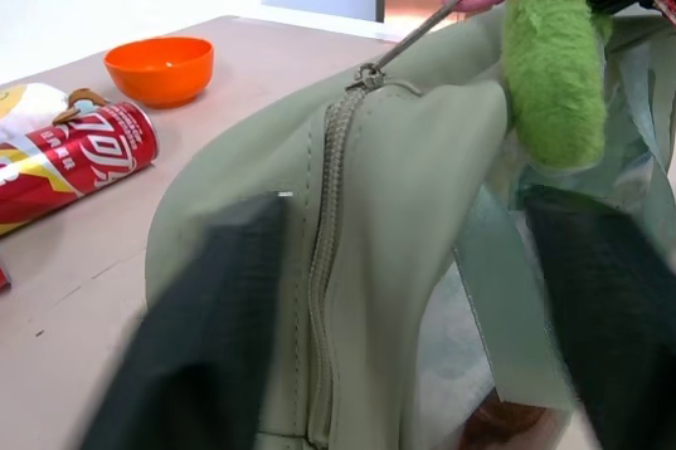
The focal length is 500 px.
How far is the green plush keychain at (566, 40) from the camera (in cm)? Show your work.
Physical span: about 2.2 cm
Endpoints: (503, 37), (604, 42)
Span in the image = sqrt((604 - 503)^2 + (42 - 37)^2) = 101 px
Depth = focal length * physical span / span in the image = 500 * 2.2 / 101 = 10.9 cm
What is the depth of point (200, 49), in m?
0.553
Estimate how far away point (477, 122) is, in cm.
9.9
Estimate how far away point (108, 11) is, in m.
0.685
